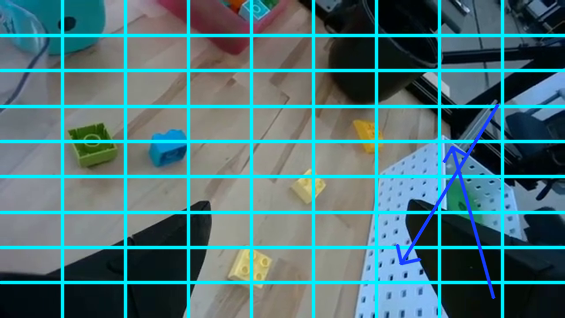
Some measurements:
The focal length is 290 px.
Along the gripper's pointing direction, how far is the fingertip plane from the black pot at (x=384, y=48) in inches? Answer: 14.4 in
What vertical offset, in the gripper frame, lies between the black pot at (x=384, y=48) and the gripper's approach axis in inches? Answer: up 2.7 in
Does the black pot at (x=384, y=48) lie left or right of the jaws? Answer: right
